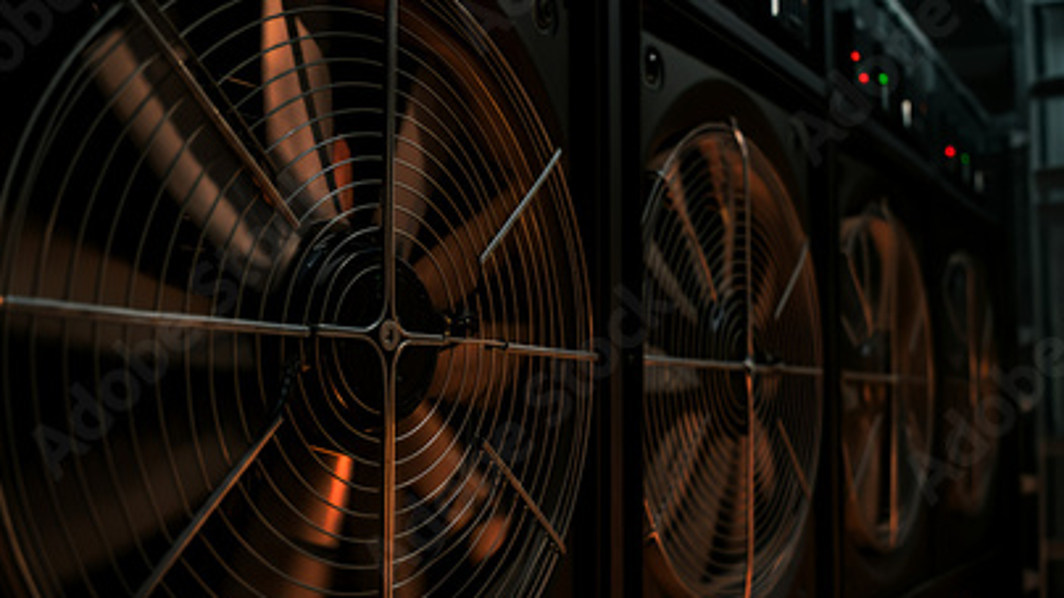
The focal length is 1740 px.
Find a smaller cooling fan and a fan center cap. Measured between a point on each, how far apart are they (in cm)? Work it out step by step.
Smaller cooling fan: at (728, 372), depth ≈ 198.4 cm
Fan center cap: at (388, 338), depth ≈ 141.3 cm
Offset in the image plane ≈ 33.4 cm
Depth offset = 198.4 − 141.3 = 57.1 cm
Distance = √(offset in the image plane² + depth offset²) = √(33.4² + 57.1²) = 66.2 cm
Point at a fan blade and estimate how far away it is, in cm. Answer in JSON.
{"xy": [291, 583], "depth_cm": 140.9}
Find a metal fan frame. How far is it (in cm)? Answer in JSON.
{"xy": [738, 370], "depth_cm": 196.5}
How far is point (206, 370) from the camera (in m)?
1.359
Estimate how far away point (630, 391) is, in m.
1.739
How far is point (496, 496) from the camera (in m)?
1.583
